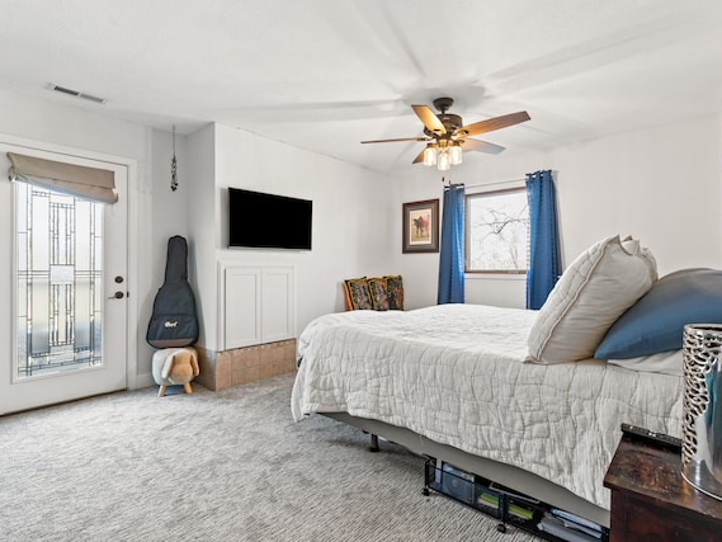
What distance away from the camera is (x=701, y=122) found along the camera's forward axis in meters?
3.44

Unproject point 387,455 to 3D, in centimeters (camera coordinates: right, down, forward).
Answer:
(17, 114, 241)

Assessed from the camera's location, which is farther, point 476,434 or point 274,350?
point 274,350

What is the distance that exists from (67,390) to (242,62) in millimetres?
3123

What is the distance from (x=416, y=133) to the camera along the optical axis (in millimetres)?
4002

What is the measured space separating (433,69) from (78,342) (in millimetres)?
3741

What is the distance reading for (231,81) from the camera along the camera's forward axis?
2.96m

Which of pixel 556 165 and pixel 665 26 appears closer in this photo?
pixel 665 26

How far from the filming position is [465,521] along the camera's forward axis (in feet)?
5.84

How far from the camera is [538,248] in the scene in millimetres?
4360

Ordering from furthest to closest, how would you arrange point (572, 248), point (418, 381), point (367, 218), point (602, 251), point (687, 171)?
point (367, 218) → point (572, 248) → point (687, 171) → point (418, 381) → point (602, 251)

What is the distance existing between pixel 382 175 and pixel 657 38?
3.76 meters

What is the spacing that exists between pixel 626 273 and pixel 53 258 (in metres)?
4.13

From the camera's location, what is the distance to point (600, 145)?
4.03 metres

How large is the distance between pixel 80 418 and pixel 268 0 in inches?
127

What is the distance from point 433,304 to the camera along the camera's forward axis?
545 centimetres

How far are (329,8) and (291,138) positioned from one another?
2.26 m

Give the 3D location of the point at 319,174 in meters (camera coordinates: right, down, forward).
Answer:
(-0.51, -1.19, 4.81)

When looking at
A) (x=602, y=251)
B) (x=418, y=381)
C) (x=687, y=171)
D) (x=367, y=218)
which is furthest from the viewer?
(x=367, y=218)

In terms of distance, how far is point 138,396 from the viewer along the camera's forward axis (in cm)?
362

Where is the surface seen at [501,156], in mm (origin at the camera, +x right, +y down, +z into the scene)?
(1726, -1395, 4723)

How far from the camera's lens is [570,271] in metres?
1.61

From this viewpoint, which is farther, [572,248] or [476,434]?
[572,248]
